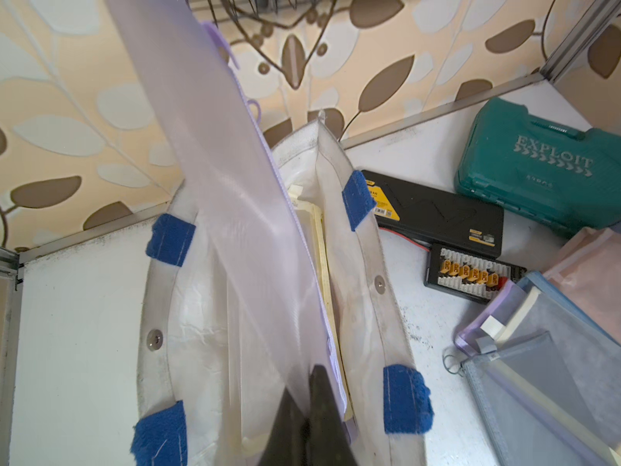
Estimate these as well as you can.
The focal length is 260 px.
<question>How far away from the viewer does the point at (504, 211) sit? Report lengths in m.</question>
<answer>It's 0.449 metres away.</answer>
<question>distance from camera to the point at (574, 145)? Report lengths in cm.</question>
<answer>Depth: 43.1 centimetres.</answer>
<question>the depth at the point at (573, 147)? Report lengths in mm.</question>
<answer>429 millimetres or so.</answer>
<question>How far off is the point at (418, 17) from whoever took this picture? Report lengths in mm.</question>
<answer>Looks like 377 millimetres.</answer>
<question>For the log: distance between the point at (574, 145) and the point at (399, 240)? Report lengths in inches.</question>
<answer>I'd say 12.5 inches.</answer>
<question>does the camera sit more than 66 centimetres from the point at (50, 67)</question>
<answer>Nope.</answer>
